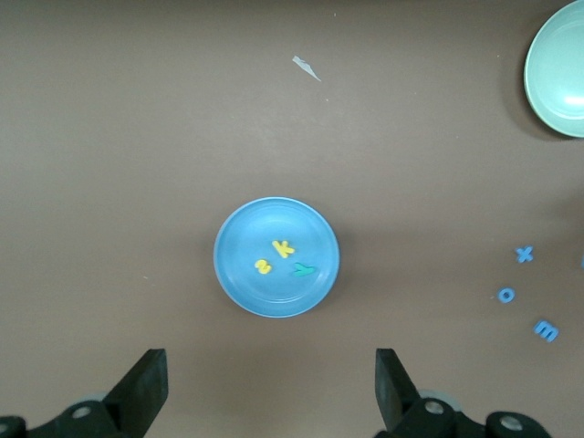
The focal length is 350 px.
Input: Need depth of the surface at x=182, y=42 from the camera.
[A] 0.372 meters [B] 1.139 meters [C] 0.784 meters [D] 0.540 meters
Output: D
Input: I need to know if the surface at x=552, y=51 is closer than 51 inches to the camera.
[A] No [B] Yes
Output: B
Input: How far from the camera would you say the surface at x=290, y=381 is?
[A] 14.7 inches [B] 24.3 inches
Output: B
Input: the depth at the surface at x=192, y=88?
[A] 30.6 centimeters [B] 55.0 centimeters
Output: B
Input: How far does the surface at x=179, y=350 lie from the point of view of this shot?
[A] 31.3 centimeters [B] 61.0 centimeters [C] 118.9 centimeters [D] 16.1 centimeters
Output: B
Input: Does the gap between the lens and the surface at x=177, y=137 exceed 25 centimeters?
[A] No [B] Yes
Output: B
